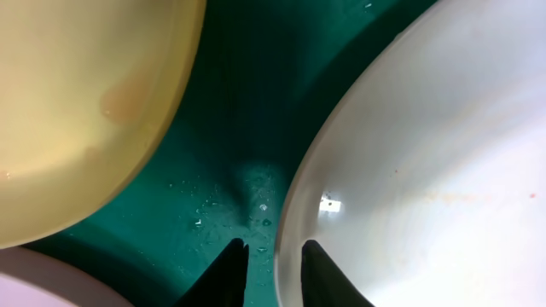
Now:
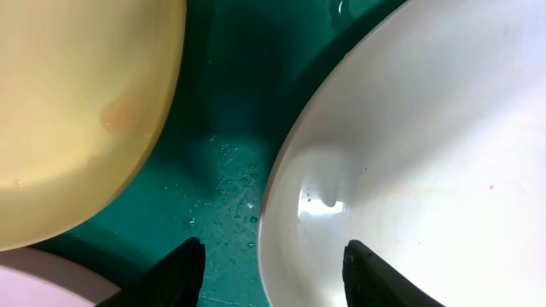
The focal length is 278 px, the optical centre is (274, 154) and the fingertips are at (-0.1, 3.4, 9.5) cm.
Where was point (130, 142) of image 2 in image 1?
[133, 134]
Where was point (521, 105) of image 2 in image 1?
out of view
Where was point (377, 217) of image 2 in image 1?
[404, 223]
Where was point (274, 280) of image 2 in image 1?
[287, 289]
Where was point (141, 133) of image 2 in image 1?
[146, 124]
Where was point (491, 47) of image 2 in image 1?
out of view
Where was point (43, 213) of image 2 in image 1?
[35, 211]
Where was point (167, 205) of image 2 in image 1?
[172, 204]
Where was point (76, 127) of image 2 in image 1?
[72, 115]
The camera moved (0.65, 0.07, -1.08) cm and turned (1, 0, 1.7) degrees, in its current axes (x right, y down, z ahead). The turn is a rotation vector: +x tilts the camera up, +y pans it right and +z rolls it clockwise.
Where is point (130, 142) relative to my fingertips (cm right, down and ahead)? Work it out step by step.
In image 1: (133, 134)
Lens distortion: small
Without the rotation = (133, 134) rotated by (-1, 0, -1.7) degrees = (133, 143)
Shift in x = 133 − 130 = 3 px, too small to triangulate
Depth ≈ 9.1 cm
Right of the camera = (x − centre x) × depth ÷ focal length = (130 − 274) × 9.1 ÷ 278 = -4.7 cm
Down from the camera = (y − centre y) × depth ÷ focal length = (142 − 154) × 9.1 ÷ 278 = -0.4 cm
Offset = (right, down, depth) − fingertips = (-4.7, -0.4, 9.1) − (-0.1, 3.4, 9.5) = (-4.6, -3.8, -0.4) cm
Between the fingers? no
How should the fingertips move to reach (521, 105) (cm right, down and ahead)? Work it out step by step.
In image 1: out of view, so can't triangulate
Depth ≈ 9.3 cm
Right of the camera ≈ 8.4 cm
Down from the camera ≈ -1.7 cm
Offset = (right, down, depth) − fingertips = (8.4, -1.7, 9.3) − (-0.1, 3.4, 9.5) = (8.5, -5.1, -0.2) cm
Between the fingers? no
